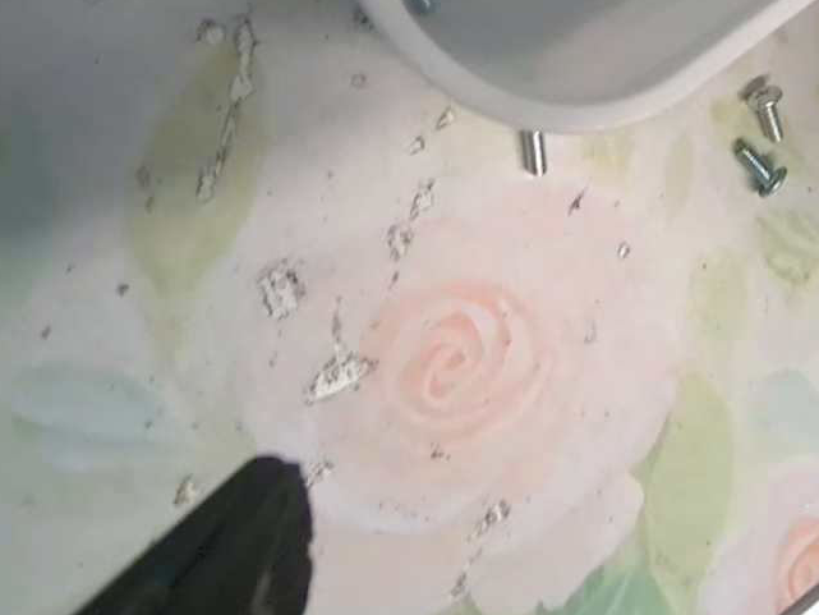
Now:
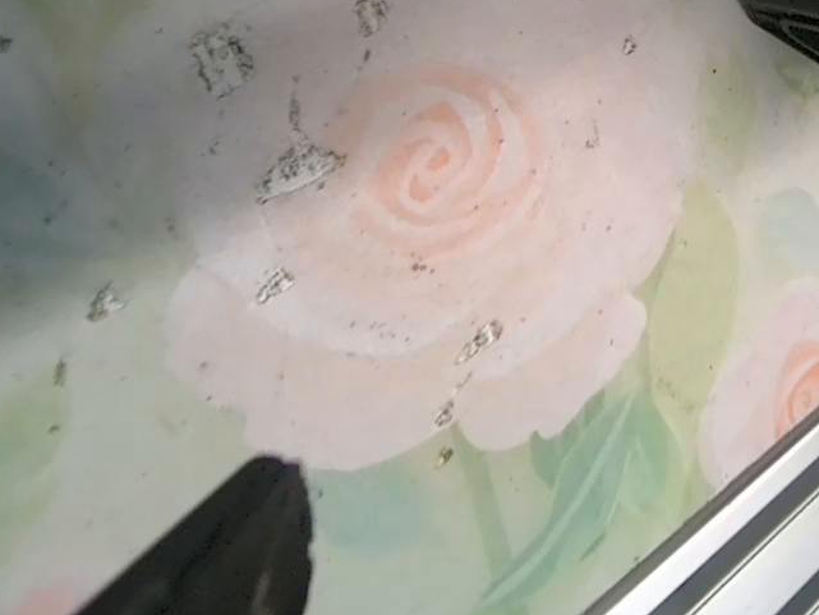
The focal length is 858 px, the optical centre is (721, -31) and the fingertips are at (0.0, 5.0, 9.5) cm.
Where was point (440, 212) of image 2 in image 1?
[455, 406]
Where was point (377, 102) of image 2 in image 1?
[404, 315]
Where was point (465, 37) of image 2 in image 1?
[478, 255]
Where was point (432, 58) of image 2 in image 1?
[449, 274]
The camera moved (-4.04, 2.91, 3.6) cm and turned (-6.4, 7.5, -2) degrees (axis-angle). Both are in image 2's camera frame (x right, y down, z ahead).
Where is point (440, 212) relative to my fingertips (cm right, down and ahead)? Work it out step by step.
In image 1: (455, 406)
Lens distortion: small
With the camera's turn undone = (455, 406) rotated by (6.4, -7.5, 2) degrees = (329, 299)
Parallax in x = 329 − 440 = -111 px
Pixels from centre = 329 − 721 = -392 px
Depth = (focal length × move right − pixels from centre × move ahead) ÷ parallax = (858 × (-4.04) − (-392) × 3.6) ÷ (-111) = (-3466.32 − (-1411.2)) ÷ (-111) = -2055.12 ÷ (-111) = 18.5 cm
Right of the camera ≈ -6.1 cm
Down from the camera ≈ 4.9 cm
Offset = (right, down, depth) − fingertips = (-6.1, 4.9, 18.5) − (0.0, 5.0, 9.5) = (-6.1, -0.1, 9.0) cm
Would the fingertips close on that exact spot? no
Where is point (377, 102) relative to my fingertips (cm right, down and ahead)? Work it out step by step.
In image 1: (404, 315)
Lens distortion: small, but non-square pixels can throw off triangulation
Estimated depth ≈ 17.7 cm
Right of the camera ≈ -7.1 cm
Down from the camera ≈ 2.5 cm
Offset = (right, down, depth) − fingertips = (-7.1, 2.5, 17.7) − (0.0, 5.0, 9.5) = (-7.1, -2.5, 8.2) cm
Would the fingertips close on that exact spot? no
